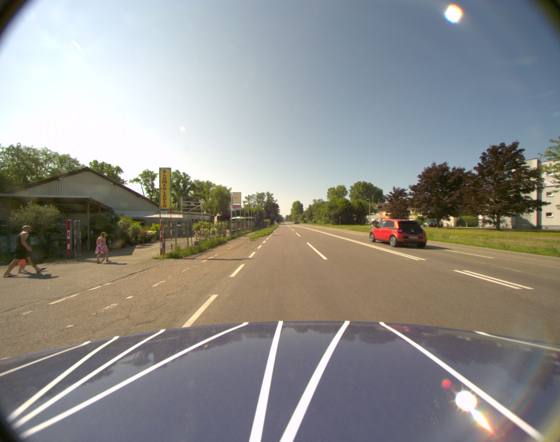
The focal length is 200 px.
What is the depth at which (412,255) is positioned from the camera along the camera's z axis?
28.8ft

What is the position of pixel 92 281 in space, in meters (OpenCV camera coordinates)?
(-6.19, 1.90, 6.44)

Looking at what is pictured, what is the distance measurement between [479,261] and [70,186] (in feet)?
116

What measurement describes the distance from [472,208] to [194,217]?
36026mm

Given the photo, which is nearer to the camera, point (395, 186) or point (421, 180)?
point (421, 180)

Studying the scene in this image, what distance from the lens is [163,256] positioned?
984 centimetres

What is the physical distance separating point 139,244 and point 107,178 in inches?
490

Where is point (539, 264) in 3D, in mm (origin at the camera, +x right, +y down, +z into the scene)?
(9354, 1510, 7126)

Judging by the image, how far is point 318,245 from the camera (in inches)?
502

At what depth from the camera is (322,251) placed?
33.5 feet

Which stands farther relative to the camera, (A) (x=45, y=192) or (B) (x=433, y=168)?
(B) (x=433, y=168)

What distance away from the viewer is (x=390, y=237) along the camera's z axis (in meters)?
10.9

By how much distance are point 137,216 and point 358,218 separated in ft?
210

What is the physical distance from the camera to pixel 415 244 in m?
8.80

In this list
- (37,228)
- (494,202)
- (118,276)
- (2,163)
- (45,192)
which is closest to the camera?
(118,276)

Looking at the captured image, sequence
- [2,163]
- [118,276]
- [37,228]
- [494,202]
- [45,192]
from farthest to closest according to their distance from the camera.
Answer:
[2,163] > [494,202] > [45,192] > [37,228] > [118,276]

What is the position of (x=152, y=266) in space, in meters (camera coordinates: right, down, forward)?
(-5.64, 1.88, 8.62)

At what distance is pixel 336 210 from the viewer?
66472 millimetres

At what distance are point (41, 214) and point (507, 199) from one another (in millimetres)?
37247

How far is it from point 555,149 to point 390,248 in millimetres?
20039

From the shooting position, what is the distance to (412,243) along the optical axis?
8.92 metres

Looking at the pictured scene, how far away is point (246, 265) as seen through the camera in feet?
25.1

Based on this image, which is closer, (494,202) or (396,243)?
(396,243)
